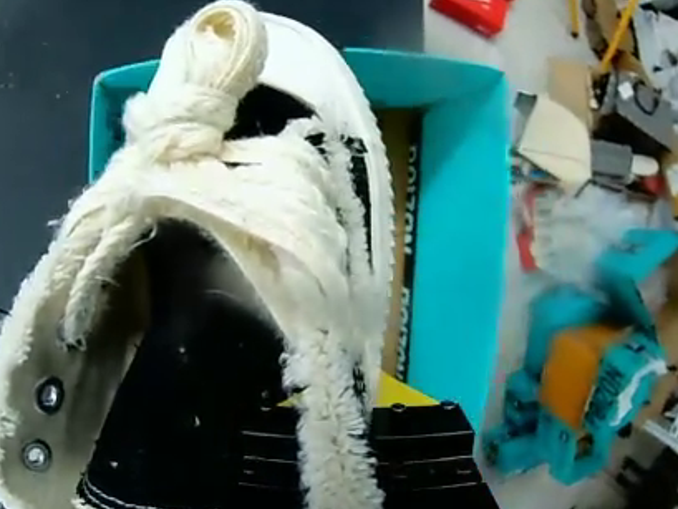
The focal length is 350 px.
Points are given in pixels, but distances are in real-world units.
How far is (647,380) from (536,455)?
0.70m

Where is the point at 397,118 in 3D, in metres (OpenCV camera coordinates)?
(0.060, -0.143, 0.347)

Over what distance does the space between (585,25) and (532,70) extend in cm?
57.4

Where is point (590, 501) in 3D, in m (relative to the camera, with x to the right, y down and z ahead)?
(2.011, 2.065, 1.763)

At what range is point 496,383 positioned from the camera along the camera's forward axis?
135.2 cm

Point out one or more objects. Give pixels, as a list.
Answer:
- sneaker [213,302]

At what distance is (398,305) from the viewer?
0.39 meters

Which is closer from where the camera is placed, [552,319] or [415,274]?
[415,274]

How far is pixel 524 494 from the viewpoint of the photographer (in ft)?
4.83

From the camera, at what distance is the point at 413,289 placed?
36.7 cm

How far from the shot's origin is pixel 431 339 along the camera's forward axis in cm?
33.8

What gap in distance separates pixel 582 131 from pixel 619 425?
1.08m

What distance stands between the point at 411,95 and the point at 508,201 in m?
0.13

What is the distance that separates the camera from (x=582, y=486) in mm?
1648

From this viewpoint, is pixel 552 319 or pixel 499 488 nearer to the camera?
pixel 552 319

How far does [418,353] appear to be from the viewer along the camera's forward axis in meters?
0.36

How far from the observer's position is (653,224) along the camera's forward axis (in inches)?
45.95

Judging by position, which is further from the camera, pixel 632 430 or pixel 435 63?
pixel 632 430
